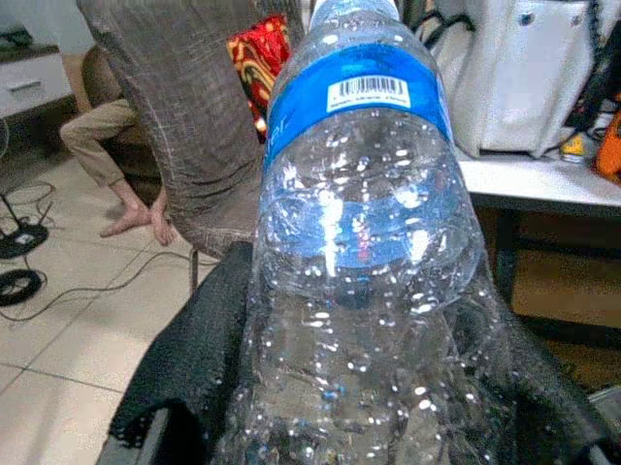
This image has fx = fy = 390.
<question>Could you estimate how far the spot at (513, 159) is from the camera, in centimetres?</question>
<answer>Approx. 47.7 centimetres.</answer>
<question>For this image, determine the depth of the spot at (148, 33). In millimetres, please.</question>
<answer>Approx. 780 millimetres.</answer>
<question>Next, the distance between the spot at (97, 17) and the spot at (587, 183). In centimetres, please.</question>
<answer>Approx. 80.3 centimetres.</answer>
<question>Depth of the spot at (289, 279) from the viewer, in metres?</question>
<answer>Approx. 0.068 metres.</answer>
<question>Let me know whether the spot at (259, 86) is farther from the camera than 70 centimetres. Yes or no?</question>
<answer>Yes.</answer>
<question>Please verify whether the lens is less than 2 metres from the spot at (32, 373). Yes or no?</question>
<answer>Yes.</answer>
